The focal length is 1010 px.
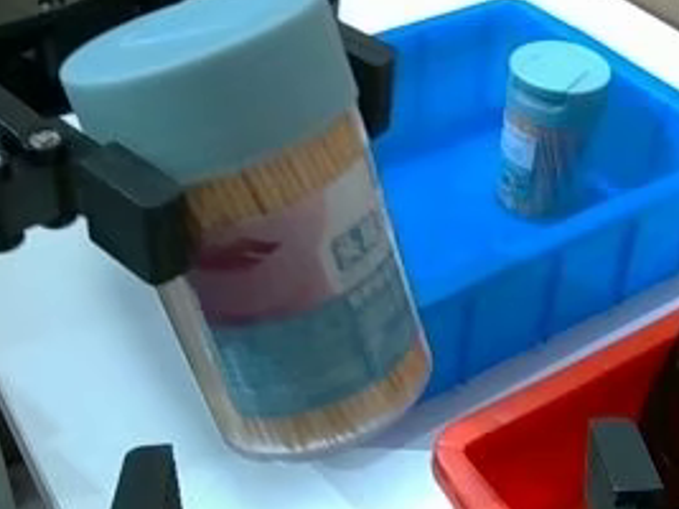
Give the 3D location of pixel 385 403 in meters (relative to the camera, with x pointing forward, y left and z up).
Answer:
(0.190, -0.009, -0.027)

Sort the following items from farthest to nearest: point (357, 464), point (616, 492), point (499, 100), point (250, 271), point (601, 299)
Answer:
point (499, 100) > point (601, 299) > point (357, 464) > point (250, 271) > point (616, 492)

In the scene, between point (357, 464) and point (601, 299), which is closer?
point (357, 464)

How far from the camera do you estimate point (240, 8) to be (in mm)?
172

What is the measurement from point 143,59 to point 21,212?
3.3cm

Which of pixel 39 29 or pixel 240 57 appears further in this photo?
pixel 39 29

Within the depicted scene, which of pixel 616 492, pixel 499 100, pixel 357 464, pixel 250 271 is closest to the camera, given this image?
pixel 616 492

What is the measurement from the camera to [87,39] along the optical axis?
0.196 metres

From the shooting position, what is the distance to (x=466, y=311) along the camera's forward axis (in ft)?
1.309

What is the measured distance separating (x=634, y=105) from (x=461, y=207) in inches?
4.01

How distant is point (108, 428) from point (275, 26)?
28.7cm

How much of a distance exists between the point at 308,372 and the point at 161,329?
0.280 m

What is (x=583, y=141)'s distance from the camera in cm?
48.0

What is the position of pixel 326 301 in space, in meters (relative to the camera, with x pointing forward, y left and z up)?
(0.176, 0.002, -0.008)

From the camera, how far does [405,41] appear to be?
51.6cm

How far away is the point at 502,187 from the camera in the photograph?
0.511m

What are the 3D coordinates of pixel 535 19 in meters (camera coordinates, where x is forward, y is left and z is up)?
(0.535, -0.107, 0.128)

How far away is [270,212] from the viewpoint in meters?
0.166

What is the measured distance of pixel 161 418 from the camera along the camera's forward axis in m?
0.416

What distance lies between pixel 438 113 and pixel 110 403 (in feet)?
0.808

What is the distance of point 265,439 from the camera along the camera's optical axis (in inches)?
7.51

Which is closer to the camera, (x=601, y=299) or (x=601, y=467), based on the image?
(x=601, y=467)

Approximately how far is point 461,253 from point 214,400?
0.314m
